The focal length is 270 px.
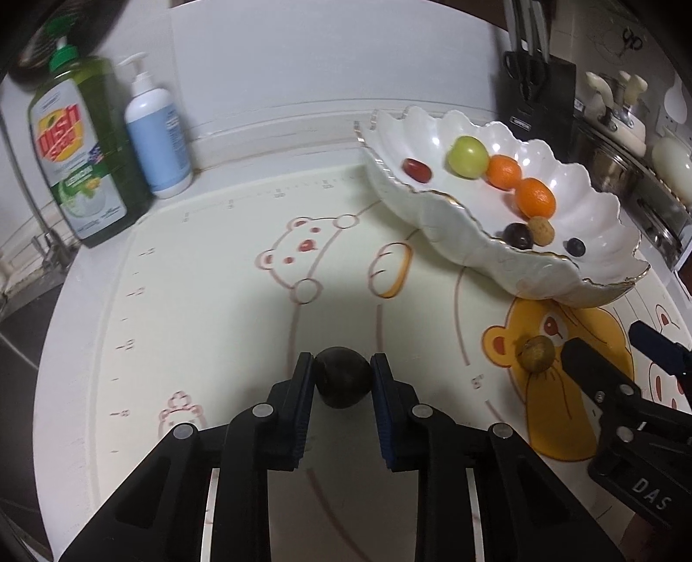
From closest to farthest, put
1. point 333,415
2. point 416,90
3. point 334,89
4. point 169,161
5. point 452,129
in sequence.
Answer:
point 333,415 < point 169,161 < point 452,129 < point 334,89 < point 416,90

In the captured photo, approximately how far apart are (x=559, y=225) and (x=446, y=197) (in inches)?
8.66

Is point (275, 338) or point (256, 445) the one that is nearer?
point (256, 445)

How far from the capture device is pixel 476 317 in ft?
0.52

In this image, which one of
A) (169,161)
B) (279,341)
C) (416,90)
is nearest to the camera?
(279,341)

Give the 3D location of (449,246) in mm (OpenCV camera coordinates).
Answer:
(57, -20, 141)

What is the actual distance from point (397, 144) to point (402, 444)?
0.27 m

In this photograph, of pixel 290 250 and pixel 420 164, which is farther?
pixel 420 164

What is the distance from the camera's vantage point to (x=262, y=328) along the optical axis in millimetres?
152

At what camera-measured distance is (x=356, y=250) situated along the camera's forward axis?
0.20 meters

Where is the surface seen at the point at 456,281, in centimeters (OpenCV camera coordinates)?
(7.8, 0.0, 17.8)

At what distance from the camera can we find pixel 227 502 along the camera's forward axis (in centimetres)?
3.8

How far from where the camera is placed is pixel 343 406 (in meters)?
0.11

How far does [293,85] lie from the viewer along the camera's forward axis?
0.28 meters

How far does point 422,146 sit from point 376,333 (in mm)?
225

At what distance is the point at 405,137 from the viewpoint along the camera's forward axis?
25.5cm

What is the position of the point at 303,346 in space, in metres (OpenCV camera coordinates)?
(-0.023, 0.036, 0.145)

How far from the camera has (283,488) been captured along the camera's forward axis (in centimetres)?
9.4

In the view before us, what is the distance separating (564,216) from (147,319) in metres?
0.41

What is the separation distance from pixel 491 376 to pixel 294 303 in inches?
5.02

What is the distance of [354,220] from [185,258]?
14.5 centimetres

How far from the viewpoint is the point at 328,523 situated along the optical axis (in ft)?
0.27

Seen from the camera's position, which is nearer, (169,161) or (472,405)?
(472,405)
